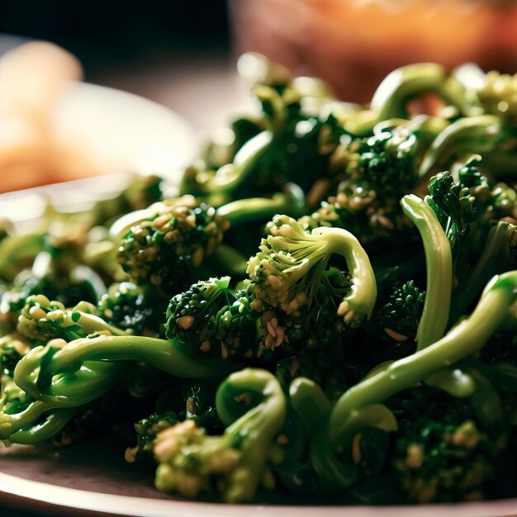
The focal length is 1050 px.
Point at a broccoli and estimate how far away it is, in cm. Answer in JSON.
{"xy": [187, 237], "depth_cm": 33.6}
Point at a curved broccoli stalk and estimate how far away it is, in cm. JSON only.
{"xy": [116, 353], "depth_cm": 30.2}
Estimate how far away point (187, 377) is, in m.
0.307
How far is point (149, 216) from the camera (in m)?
0.343
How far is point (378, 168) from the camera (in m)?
0.336
